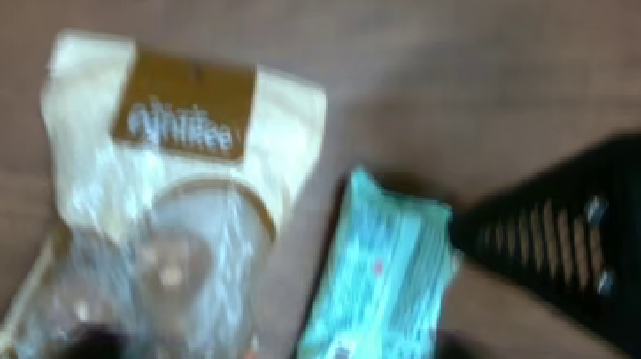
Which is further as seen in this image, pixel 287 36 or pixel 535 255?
pixel 287 36

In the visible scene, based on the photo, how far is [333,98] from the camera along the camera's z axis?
0.344m

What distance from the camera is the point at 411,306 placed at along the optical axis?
31.1 cm

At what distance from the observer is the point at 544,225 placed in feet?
0.643

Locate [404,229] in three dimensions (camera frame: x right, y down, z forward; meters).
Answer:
(0.044, 0.026, 0.314)

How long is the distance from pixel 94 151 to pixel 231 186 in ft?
0.231

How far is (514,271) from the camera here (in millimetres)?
203

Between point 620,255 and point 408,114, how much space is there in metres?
0.199

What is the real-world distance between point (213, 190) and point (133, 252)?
50mm

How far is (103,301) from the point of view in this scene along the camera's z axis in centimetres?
27.2

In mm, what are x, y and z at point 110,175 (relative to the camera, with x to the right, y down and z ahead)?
(-104, -2, 278)

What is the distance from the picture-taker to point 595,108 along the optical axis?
38.6cm

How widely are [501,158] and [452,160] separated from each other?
3.3 cm

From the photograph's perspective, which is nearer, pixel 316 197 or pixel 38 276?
pixel 38 276

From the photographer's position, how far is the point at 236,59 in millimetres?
331

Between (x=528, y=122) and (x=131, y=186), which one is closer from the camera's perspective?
(x=131, y=186)

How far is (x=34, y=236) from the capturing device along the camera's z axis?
29.7 centimetres

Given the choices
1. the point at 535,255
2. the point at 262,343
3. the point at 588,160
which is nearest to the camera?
the point at 588,160

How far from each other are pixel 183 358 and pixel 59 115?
0.453 feet

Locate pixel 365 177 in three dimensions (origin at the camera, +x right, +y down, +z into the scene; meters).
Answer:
(0.024, -0.001, 0.320)

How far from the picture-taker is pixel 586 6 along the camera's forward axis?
0.392 m

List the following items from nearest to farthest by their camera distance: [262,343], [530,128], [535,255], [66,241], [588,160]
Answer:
1. [588,160]
2. [535,255]
3. [66,241]
4. [262,343]
5. [530,128]

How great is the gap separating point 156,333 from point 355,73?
0.186 m
